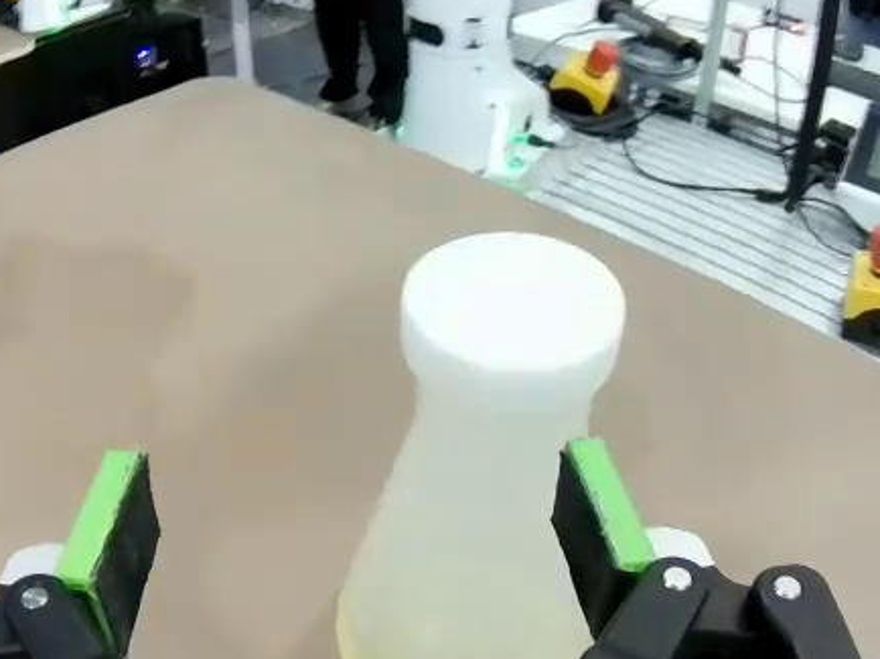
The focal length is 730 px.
Q: I'm about to grab the white cap at (x=511, y=315). How wide is it? A rough figure will do. Tell me briefly.
A: Just about 5 cm.
Q: How far are the white cap at (x=511, y=315) and the translucent conical flask at (x=457, y=601) from each other? A rough figure will do. Tell me briefly.
A: Approximately 8 cm.
Q: Work out how far the translucent conical flask at (x=457, y=601) is from the camera's viewpoint. A rough figure will do. Answer in a sentence.
A: The camera is 18 cm from the translucent conical flask at (x=457, y=601).
Q: How far off is the white cap at (x=511, y=315) from whoever took this picture? A rough figure will do. Tell me briefly.
A: Somewhere near 16 cm.
